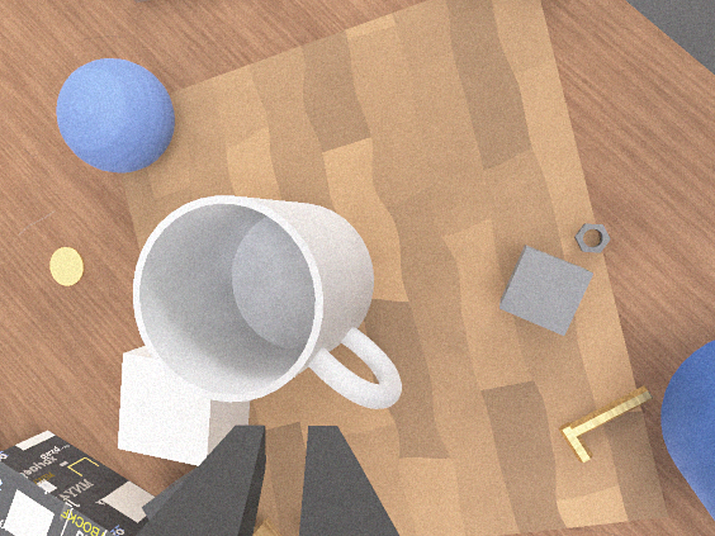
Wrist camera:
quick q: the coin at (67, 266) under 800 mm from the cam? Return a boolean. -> True
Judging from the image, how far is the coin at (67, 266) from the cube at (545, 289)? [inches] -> 10.5 in
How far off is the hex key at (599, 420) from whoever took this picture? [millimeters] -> 284 mm
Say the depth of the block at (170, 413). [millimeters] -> 290 mm
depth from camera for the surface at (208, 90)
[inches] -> 12.8 in
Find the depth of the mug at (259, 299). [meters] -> 0.323 m
